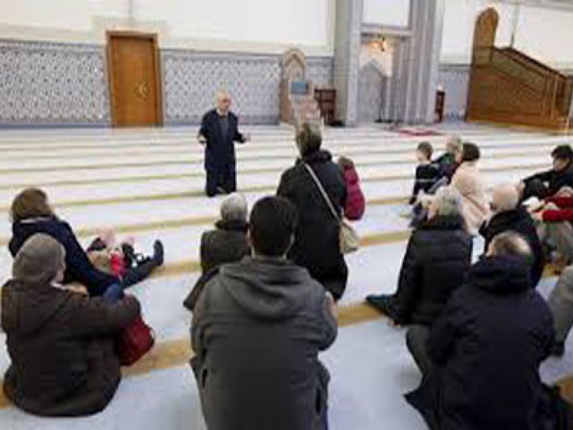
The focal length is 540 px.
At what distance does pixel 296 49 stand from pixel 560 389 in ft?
38.7

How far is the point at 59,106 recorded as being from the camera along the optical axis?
11.1 m

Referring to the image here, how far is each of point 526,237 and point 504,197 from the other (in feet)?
0.80

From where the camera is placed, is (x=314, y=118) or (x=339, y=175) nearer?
(x=339, y=175)

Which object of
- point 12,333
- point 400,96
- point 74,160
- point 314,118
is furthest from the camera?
point 400,96

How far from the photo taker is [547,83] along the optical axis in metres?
13.7

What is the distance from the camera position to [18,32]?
410 inches

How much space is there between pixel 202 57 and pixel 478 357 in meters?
11.4

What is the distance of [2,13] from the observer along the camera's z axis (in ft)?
33.5

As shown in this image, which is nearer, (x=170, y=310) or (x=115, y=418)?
(x=115, y=418)

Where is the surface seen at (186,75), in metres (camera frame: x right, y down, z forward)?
(-2.25, -3.15, 12.16)

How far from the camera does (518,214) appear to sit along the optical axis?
2947mm

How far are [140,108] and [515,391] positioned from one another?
446 inches

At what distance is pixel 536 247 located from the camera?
2.93 m

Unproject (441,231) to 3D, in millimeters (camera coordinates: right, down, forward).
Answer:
(770, 84, 2675)

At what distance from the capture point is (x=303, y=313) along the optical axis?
5.01 ft

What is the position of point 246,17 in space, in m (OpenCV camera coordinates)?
(-0.91, -4.52, 12.37)

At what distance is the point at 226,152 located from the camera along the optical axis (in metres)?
5.84

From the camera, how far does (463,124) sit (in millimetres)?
15310

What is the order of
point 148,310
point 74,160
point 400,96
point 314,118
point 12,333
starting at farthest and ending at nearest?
point 400,96, point 314,118, point 74,160, point 148,310, point 12,333

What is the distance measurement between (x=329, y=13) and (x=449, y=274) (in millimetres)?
11893

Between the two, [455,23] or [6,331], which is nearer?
[6,331]

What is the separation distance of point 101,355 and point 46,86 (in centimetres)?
1014
